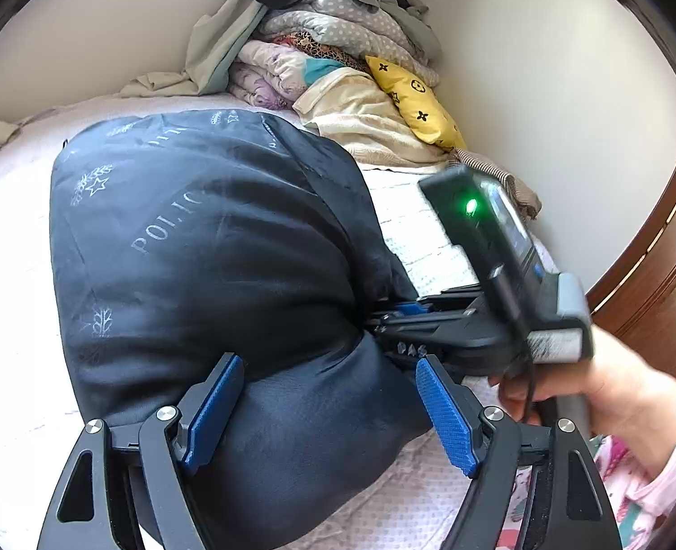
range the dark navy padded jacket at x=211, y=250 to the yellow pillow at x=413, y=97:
66.8 cm.
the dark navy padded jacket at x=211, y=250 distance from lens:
10.7 cm.
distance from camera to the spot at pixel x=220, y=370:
9.0 cm.
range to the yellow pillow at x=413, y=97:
56.2 cm.
